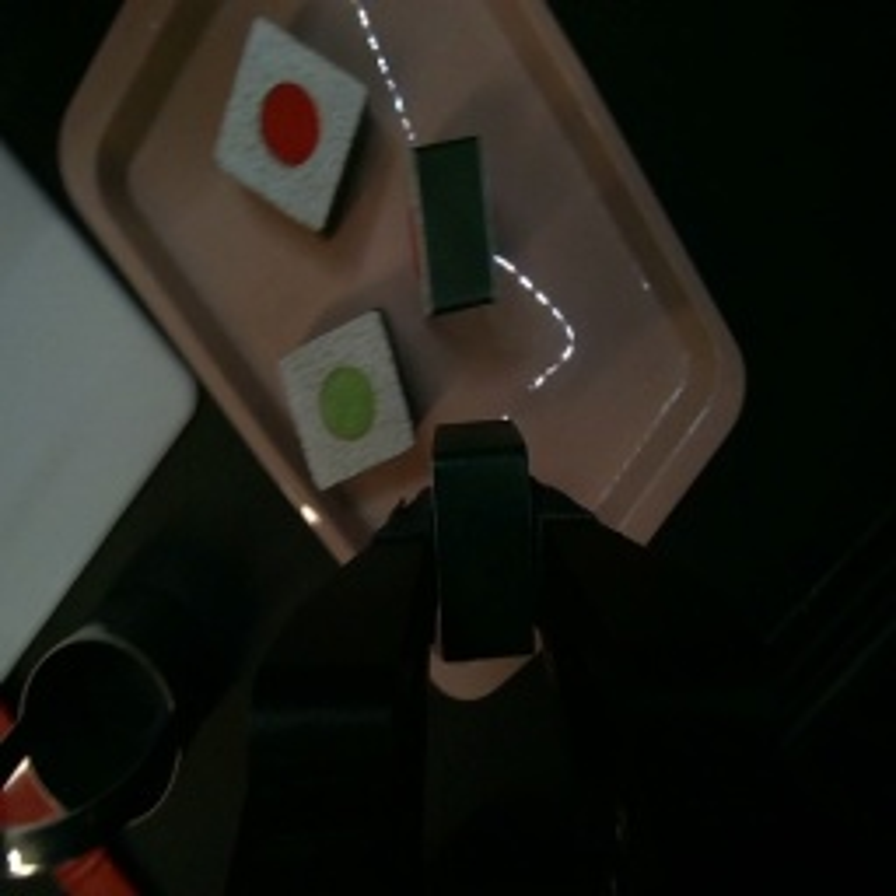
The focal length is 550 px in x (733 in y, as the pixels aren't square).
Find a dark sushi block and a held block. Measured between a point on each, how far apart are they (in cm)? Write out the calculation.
Dark sushi block: at (481, 526), depth ≈ 9.4 cm
Held block: at (481, 561), depth ≈ 9.4 cm
Difference in the image plane ≈ 0.5 cm
Depth difference = 9.4 - 9.4 = 0.0 cm
Total distance = √(difference in the image plane² + depth difference²) = √(0.5² + 0.0²) = 0.5 cm
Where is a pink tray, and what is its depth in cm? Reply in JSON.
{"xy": [603, 281], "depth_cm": 19.8}
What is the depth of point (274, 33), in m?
0.163
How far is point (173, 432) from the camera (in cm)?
20.0
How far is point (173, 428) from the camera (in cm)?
20.0
